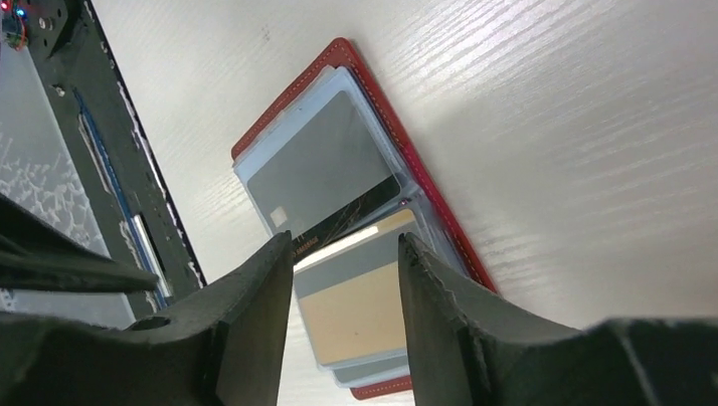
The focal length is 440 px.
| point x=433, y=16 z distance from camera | 0.172 meters. |
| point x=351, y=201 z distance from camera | 0.203 meters. |
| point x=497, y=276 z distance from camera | 0.181 meters. |
